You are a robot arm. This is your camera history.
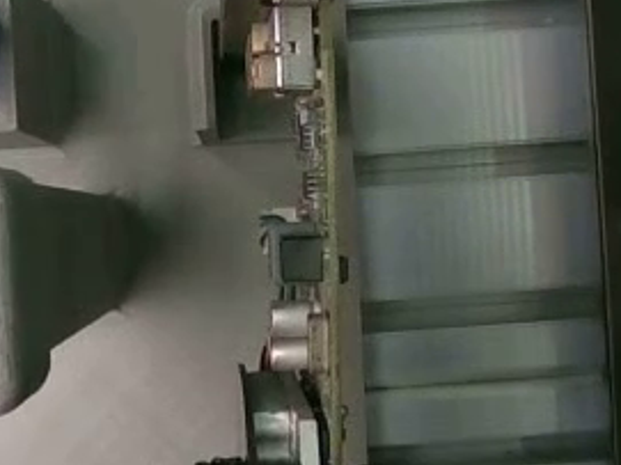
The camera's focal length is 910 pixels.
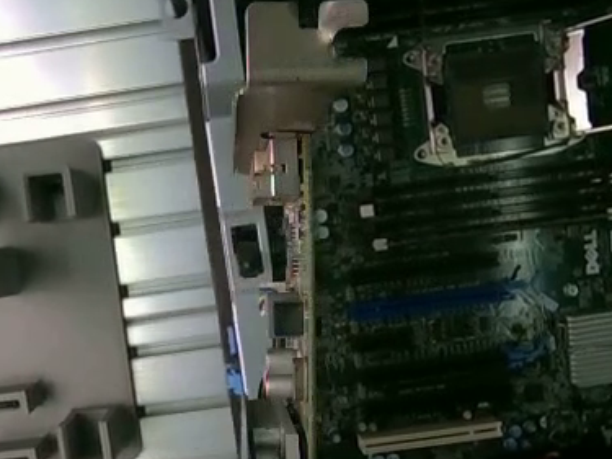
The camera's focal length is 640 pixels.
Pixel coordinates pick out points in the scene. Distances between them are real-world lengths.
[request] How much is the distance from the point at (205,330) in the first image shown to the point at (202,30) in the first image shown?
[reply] about 8.2 cm
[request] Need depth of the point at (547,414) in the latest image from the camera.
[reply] about 40.5 cm
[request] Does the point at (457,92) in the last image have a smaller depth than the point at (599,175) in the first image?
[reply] no
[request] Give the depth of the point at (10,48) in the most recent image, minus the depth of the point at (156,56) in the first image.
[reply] 15.6 cm
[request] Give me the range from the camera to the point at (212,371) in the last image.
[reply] about 40.4 cm
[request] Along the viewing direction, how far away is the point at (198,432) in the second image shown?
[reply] about 40.3 cm
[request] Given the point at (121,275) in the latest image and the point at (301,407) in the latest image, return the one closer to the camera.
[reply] the point at (301,407) in the latest image
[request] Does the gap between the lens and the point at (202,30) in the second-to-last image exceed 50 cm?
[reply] no
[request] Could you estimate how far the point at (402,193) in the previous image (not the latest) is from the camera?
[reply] about 24.7 cm
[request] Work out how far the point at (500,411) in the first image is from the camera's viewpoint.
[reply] about 25.0 cm
